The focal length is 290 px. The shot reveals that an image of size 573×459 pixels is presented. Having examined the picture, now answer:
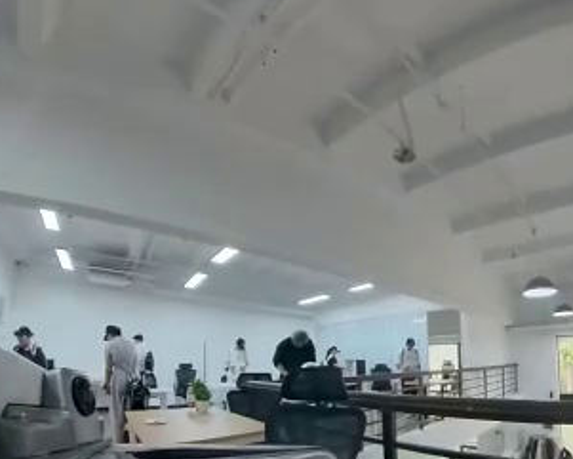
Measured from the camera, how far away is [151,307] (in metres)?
6.652

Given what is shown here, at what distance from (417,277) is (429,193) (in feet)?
4.288

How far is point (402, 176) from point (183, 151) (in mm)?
2790

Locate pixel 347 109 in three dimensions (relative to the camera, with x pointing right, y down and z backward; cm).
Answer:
(54.7, -125.0, -303.9)

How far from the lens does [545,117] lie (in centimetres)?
240.3

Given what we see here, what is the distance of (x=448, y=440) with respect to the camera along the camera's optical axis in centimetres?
301.2

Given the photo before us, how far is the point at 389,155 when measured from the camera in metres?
3.582

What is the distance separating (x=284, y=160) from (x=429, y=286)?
9.067 ft

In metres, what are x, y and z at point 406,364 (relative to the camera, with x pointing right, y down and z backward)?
(2.195, 2.578, -4.805)

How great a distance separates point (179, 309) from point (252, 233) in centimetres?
490.8

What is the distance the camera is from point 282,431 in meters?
1.194

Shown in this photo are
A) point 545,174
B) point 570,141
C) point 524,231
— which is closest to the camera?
point 570,141

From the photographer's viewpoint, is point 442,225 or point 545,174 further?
point 442,225

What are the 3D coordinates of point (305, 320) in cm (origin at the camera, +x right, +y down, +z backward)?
(40.9, 234.5, -747.3)

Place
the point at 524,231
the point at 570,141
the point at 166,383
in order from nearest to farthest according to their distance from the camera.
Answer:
the point at 570,141, the point at 524,231, the point at 166,383

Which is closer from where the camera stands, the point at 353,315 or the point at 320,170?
the point at 320,170

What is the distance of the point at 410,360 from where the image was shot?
480.5 centimetres

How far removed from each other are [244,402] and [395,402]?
5.032 ft

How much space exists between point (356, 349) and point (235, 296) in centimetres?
308.3

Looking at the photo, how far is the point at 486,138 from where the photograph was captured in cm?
296.7

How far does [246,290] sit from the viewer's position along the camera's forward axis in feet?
22.707

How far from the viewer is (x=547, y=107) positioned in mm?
2299

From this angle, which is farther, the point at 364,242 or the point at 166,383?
the point at 166,383
